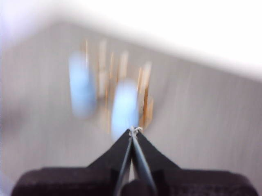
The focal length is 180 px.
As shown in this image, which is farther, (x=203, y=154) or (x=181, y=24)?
(x=181, y=24)

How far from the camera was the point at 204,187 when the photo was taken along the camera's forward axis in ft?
0.18

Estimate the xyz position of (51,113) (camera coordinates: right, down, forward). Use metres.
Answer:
(-0.260, 0.052, 0.588)

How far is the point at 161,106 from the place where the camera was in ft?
2.04

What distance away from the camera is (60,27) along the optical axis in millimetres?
885

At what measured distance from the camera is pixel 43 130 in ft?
1.80

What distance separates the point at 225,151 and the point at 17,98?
67.7 cm

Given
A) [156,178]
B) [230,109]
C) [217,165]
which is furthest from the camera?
[230,109]

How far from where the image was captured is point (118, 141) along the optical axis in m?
0.11

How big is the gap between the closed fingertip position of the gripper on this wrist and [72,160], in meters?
0.43

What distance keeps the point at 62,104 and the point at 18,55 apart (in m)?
0.34

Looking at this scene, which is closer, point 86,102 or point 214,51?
point 86,102

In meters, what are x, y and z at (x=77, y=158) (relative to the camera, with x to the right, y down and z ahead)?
(-0.152, 0.167, 0.499)

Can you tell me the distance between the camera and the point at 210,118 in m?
0.59

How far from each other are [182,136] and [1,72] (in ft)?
2.27

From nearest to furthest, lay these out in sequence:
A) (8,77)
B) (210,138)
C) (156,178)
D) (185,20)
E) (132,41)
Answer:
(156,178)
(210,138)
(8,77)
(185,20)
(132,41)

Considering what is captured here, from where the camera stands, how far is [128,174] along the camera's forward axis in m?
0.11

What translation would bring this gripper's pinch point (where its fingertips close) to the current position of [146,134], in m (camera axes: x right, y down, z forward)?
(0.034, 0.082, 0.429)

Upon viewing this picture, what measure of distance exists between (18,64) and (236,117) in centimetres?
81.6

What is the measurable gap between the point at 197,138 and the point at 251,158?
0.489 feet

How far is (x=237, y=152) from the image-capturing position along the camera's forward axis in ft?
1.71

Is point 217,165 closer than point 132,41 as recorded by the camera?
Yes

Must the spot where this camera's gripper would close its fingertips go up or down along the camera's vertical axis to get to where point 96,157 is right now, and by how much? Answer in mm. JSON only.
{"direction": "down", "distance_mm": 134}

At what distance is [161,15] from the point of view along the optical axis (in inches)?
32.02

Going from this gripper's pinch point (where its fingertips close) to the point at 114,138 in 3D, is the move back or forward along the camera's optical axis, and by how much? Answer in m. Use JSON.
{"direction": "forward", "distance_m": 0.418}

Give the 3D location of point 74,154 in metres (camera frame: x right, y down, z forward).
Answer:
(-0.163, 0.156, 0.508)

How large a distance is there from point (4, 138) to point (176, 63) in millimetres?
647
